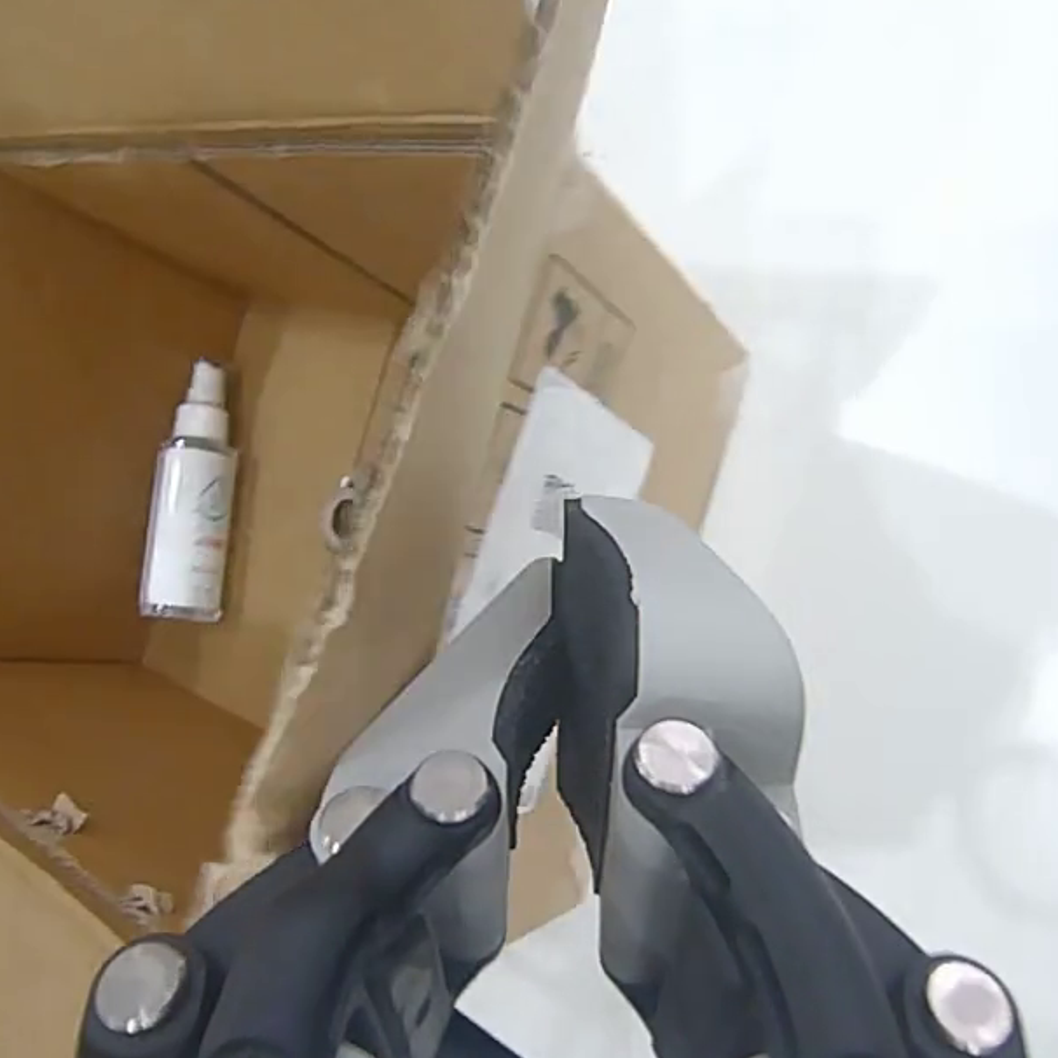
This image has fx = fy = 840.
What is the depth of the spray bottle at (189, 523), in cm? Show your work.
Real size ≈ 13.7 cm
Edge pixels: (178, 620), (208, 360)
Apparent size = √((208 − 178)² + (620 − 360)²) = 262 px
Depth = focal length × real size / apparent size = 840 × 13.7 / 262 = 43.9 cm
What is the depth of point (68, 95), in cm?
28.2
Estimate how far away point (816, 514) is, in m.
0.314
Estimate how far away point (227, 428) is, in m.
0.445
